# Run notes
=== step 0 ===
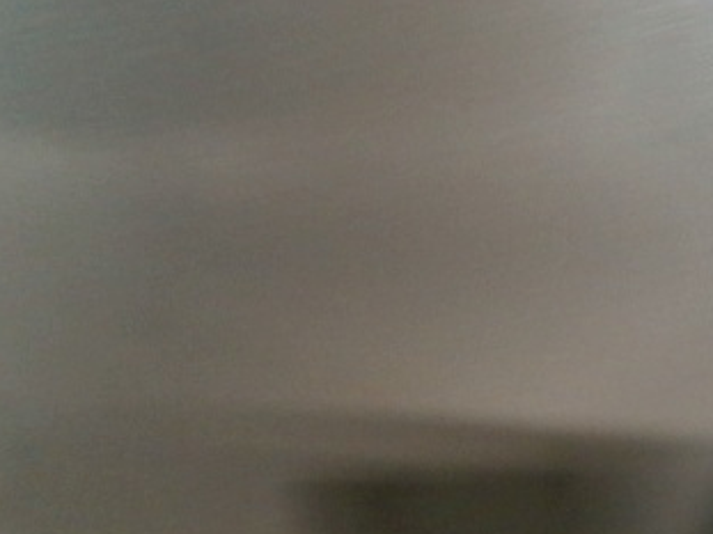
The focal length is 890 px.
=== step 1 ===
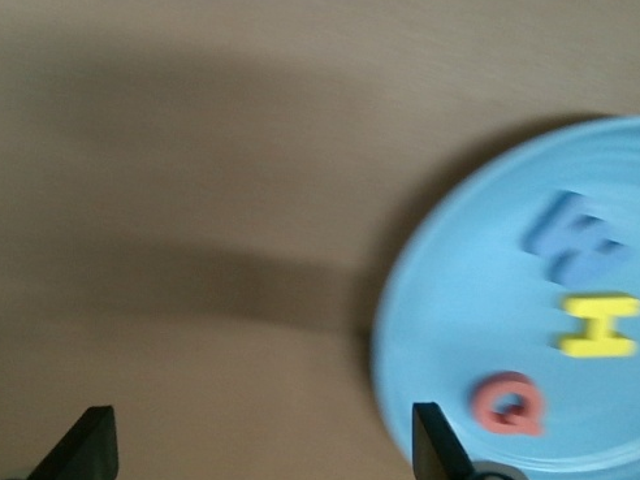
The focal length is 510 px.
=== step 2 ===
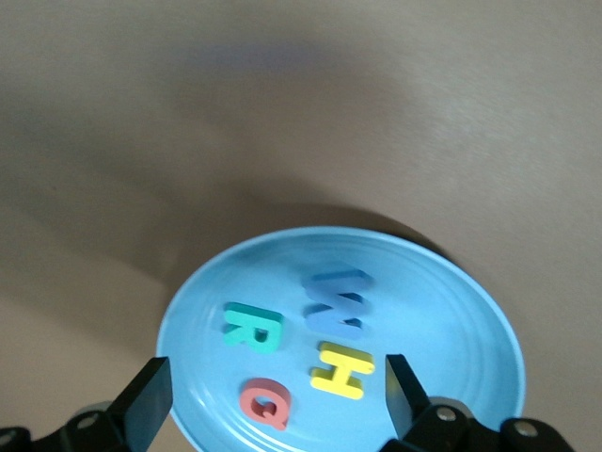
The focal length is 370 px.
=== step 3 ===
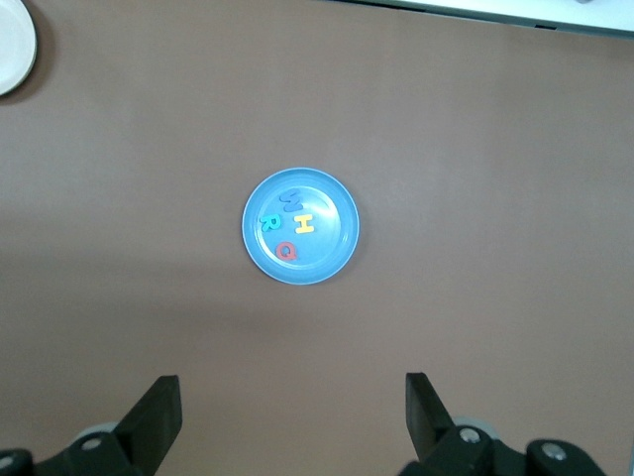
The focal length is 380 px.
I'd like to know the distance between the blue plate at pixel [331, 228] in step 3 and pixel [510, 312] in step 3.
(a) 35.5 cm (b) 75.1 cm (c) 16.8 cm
a
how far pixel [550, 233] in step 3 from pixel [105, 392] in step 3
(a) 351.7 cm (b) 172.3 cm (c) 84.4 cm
c
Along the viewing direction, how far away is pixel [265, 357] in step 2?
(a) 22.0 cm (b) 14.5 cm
a
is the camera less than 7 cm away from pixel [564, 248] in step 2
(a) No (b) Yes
a
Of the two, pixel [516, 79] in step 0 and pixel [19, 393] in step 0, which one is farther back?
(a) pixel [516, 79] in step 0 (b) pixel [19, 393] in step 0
b
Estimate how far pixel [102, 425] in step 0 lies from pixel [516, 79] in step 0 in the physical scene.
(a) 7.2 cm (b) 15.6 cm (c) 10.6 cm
c
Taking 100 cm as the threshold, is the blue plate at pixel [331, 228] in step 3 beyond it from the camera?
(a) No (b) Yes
a
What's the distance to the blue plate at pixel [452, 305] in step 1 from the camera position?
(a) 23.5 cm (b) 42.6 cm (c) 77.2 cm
a
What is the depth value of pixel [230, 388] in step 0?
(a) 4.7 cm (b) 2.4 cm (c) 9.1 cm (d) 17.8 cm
d
